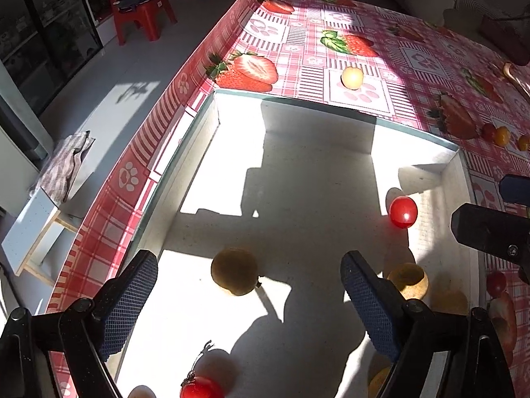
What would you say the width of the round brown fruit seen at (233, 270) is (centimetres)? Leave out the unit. 2.4
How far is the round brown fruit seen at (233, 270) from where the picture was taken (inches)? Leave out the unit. 4.8
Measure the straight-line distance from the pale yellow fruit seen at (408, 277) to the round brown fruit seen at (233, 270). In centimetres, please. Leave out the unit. 9.7
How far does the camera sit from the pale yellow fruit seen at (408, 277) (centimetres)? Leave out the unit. 11.3
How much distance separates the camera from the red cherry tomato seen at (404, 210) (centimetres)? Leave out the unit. 14.1
